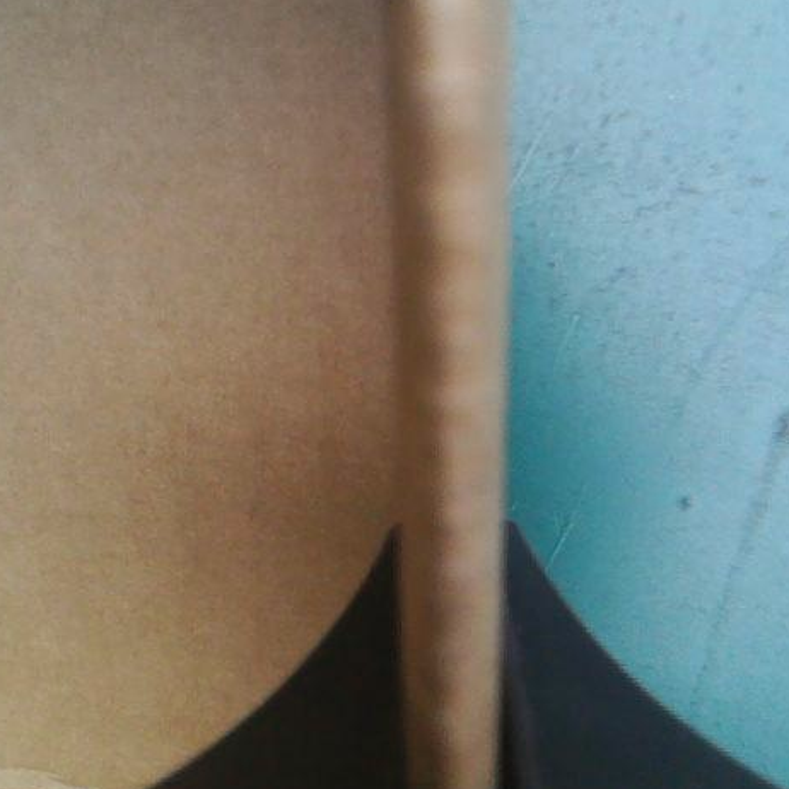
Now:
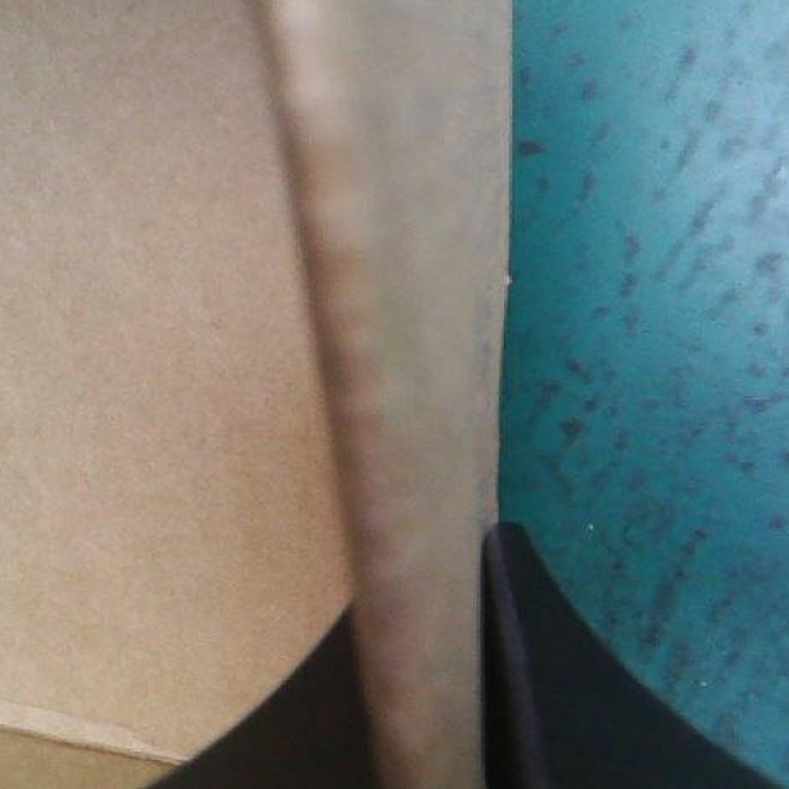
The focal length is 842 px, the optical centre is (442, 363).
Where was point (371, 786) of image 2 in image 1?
on the gripper
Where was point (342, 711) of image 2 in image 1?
on the gripper
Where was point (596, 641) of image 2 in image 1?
on the gripper
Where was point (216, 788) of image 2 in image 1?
on the gripper
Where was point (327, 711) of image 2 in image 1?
on the gripper
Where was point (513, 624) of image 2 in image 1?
on the gripper
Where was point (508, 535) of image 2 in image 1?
on the gripper
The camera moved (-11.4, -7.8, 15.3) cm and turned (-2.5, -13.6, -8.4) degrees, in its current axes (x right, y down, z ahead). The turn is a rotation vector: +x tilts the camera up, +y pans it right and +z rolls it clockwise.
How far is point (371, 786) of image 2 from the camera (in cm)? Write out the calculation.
Same point in image 1: it moves with the camera, so can't triangulate
Depth ≈ 6.2 cm
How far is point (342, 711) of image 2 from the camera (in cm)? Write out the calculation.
Same point in image 1: it moves with the camera, so can't triangulate
Depth ≈ 7.4 cm
